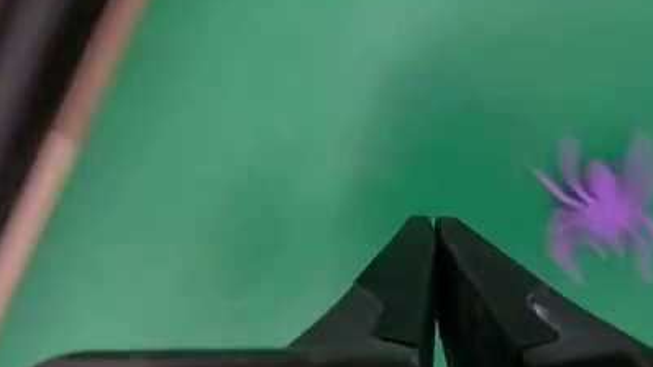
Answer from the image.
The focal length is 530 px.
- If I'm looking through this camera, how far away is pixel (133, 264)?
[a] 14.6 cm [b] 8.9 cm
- a
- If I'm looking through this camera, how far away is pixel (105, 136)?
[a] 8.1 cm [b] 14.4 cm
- b
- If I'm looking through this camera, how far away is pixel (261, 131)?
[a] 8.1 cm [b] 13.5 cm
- b
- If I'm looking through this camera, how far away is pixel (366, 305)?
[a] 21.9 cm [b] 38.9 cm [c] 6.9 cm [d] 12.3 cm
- c
